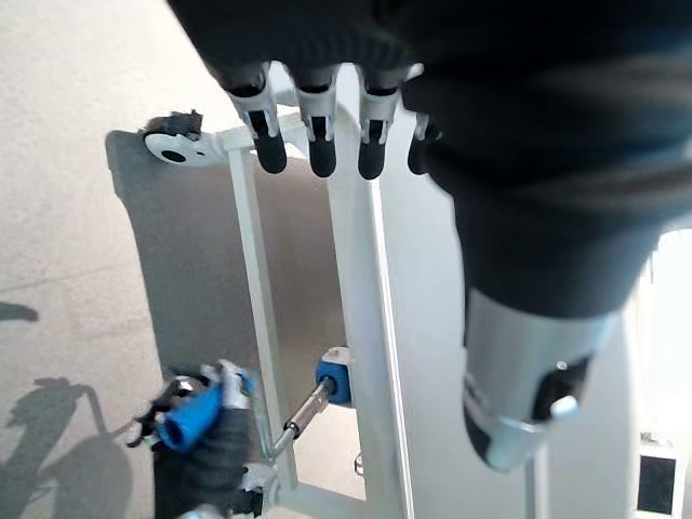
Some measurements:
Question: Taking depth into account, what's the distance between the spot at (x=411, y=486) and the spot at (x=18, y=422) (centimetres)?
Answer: 54.3

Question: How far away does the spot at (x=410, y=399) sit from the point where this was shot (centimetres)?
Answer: 32.6

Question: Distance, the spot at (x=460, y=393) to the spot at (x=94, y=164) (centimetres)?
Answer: 62.8

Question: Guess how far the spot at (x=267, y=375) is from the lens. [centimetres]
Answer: 63.6

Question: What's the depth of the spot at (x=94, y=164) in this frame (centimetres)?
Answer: 53.6

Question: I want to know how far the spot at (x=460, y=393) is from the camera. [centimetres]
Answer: 30.8

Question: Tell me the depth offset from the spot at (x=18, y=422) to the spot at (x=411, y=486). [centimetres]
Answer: -12.8

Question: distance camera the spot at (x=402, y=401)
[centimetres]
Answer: 32.9

